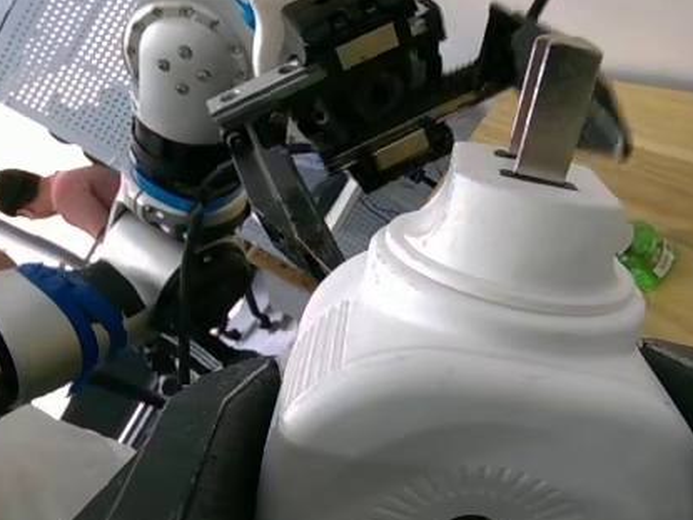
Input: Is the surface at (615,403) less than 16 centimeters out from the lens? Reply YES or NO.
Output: YES.
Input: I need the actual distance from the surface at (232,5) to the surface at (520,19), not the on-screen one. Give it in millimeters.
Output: 126 millimeters.
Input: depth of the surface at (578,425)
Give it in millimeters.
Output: 69 millimeters.
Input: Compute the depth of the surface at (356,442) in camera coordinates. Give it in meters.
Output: 0.072 meters.
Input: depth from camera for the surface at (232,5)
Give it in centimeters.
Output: 27.8 centimeters.
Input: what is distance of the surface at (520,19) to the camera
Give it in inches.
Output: 8.2 inches.
